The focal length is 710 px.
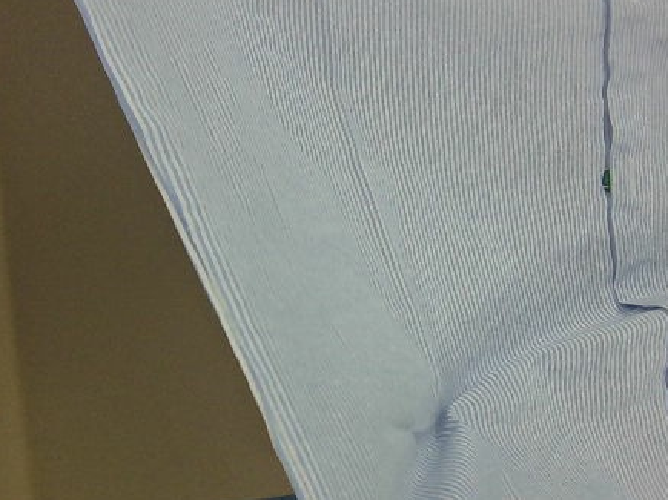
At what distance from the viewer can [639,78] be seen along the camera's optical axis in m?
0.364

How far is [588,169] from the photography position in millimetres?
357

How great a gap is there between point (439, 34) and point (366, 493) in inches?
8.51

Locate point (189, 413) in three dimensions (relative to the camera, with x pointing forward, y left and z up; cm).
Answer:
(31.2, 6.4, -7.3)

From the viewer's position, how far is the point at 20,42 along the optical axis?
0.290 meters

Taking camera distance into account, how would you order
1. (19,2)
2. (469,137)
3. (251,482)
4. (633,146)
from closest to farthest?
(19,2) → (251,482) → (469,137) → (633,146)

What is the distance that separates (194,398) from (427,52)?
19.0 centimetres

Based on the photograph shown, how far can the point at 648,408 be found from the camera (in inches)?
13.09

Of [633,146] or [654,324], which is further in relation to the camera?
[633,146]

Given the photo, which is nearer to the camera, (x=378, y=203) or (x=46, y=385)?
(x=46, y=385)

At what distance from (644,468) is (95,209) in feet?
0.884

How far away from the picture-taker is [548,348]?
0.329m

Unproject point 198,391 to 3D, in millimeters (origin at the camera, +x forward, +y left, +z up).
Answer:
(313, 60, -63)

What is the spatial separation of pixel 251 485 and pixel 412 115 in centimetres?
18.5

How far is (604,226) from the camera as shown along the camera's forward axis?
1.176ft

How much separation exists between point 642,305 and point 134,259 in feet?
0.798

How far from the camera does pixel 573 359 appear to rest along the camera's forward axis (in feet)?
1.072

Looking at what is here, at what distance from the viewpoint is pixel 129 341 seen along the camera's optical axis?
0.305 meters

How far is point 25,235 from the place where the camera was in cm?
29.3

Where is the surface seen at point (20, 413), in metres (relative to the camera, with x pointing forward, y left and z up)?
(0.294, 0.132, -0.069)

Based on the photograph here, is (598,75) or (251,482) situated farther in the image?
(598,75)

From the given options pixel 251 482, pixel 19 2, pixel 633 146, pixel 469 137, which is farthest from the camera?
pixel 633 146

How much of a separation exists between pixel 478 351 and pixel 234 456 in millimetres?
122
